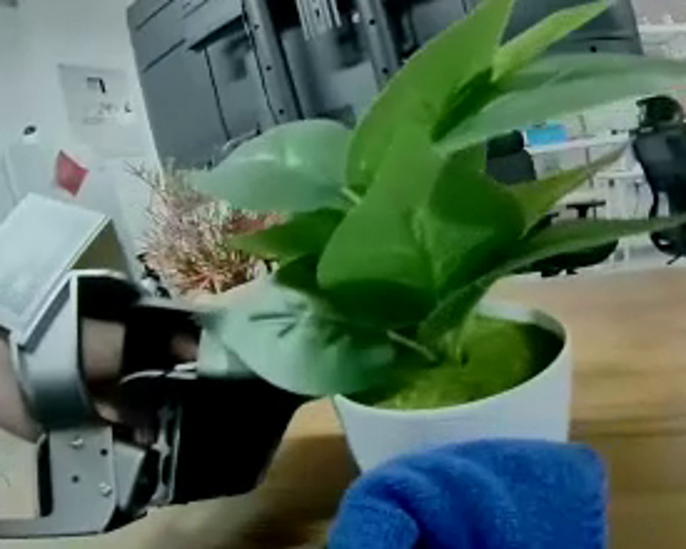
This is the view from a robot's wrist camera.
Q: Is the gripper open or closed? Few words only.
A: Can't tell from this view
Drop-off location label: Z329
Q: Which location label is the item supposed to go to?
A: It should go to Z329.
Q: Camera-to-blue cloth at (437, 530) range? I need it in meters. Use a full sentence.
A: Measured from the camera, the blue cloth at (437, 530) is 0.081 m away.
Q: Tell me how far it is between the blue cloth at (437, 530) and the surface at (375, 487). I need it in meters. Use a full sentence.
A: The actual distance between the blue cloth at (437, 530) and the surface at (375, 487) is close to 0.021 m.
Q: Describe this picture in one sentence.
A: A wrist or gripper camera view of a leafy green plant in a pot on a wooden table, with a folded cloth in front, a gripper at the left and an office behind.
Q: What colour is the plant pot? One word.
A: White
